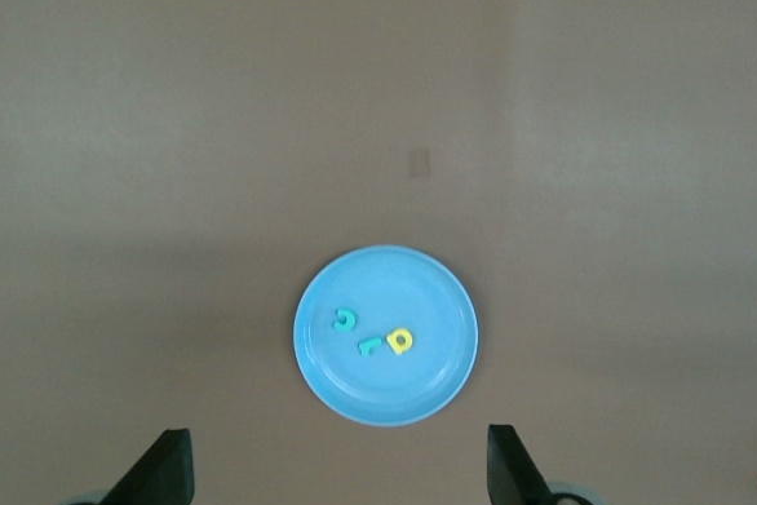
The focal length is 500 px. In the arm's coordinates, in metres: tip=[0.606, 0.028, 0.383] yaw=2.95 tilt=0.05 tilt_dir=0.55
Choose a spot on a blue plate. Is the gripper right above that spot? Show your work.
Blue plate: at (386, 320)
Going straight down, the gripper lands at: (379, 263)
Error right in the image ≈ 0.008 m
Error up in the image ≈ -0.066 m
Image right, in the arm's axes = (cos(yaw), sin(yaw)) = (cos(2.95), sin(2.95)) = (-0.982, 0.190)
Image up, in the arm's axes = (-sin(yaw), cos(yaw)) = (-0.190, -0.982)
Move = error right × image right + error up × image up = 0.008 × (-0.982, 0.190) + (-0.066) × (-0.190, -0.982) = (0.005, 0.066) m
Goal = tip + move = (0.606, 0.028) + (0.005, 0.066) = (0.611, 0.094) m
Distance to move = √(0.005² + 0.066²) = 0.066 m
Lined up (within 0.02 m)? 0.066 ≥ 0.02, so no
